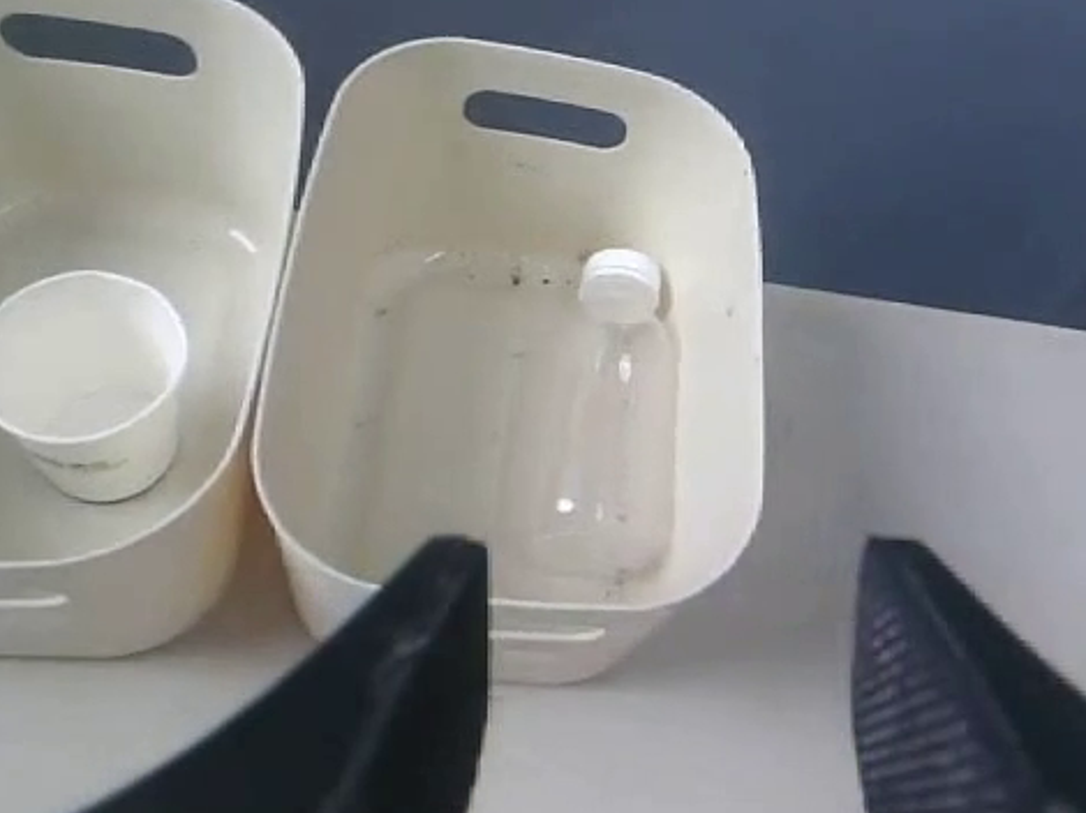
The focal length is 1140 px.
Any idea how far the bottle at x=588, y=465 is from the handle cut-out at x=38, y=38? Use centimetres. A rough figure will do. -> 31 centimetres.
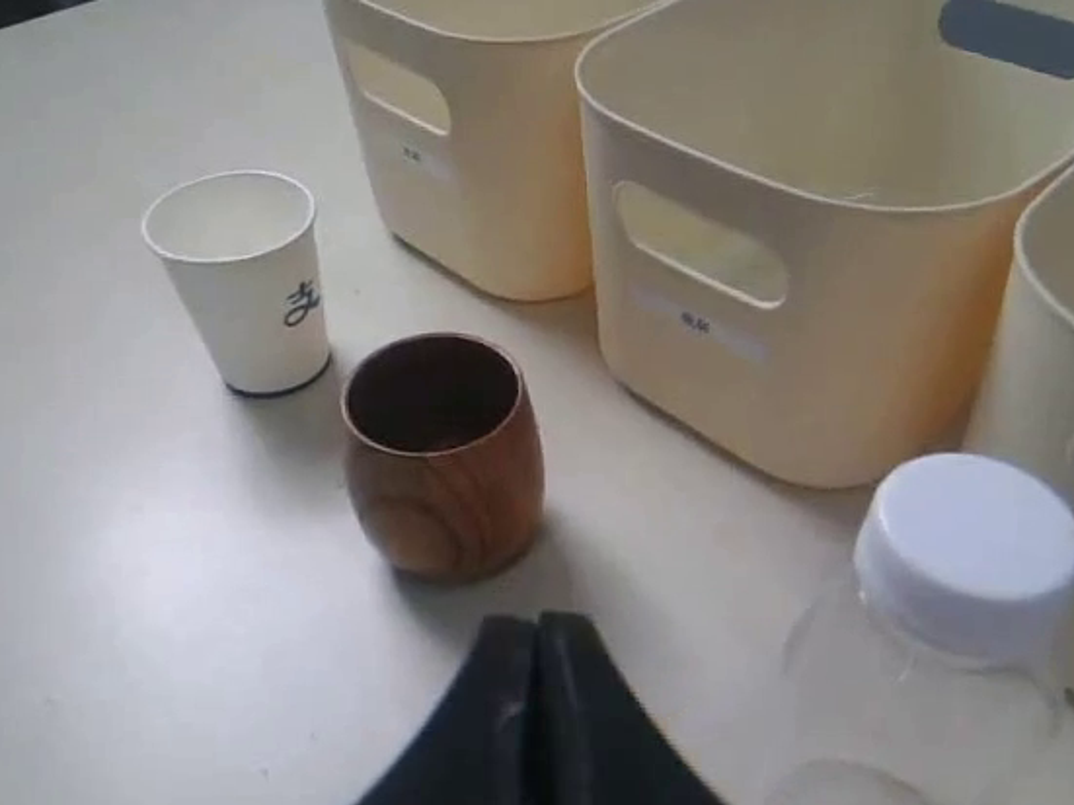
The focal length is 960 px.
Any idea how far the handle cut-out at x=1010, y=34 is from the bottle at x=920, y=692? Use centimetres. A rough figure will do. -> 39 centimetres.
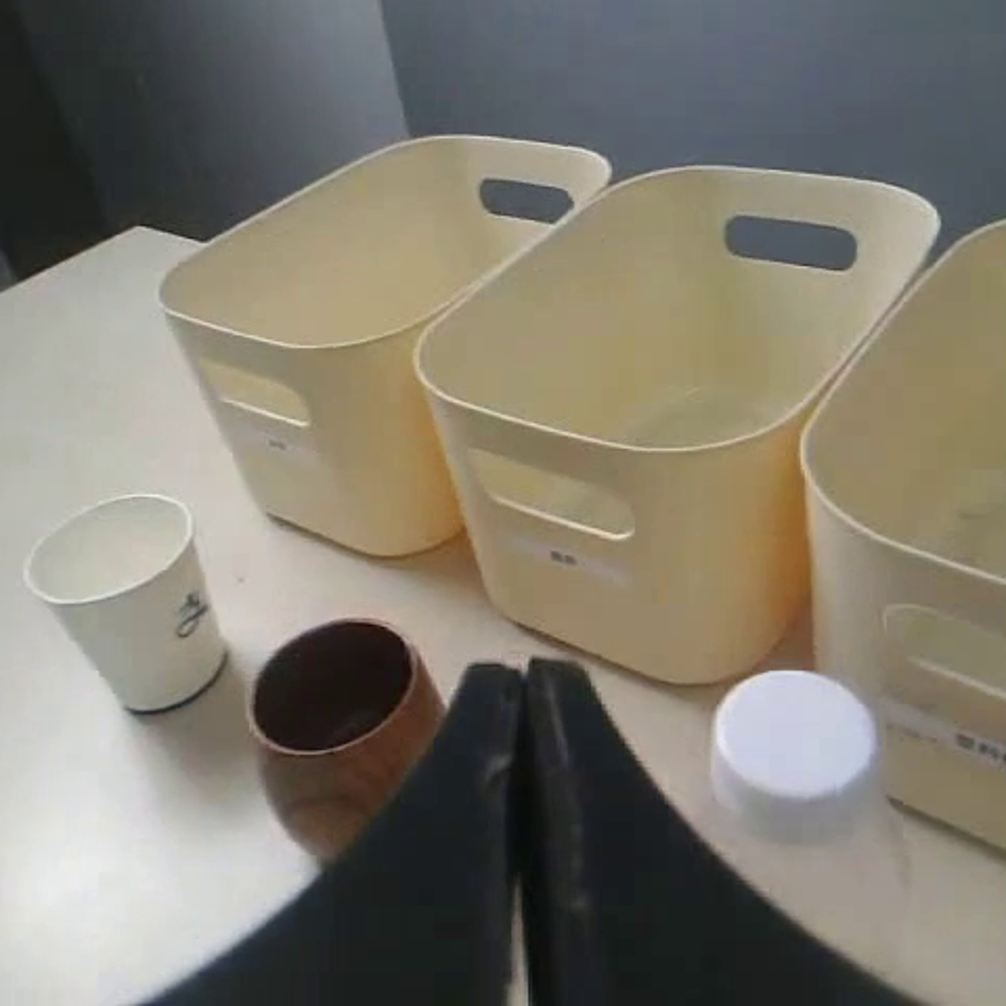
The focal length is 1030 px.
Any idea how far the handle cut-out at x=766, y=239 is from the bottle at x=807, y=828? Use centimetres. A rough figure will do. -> 51 centimetres.
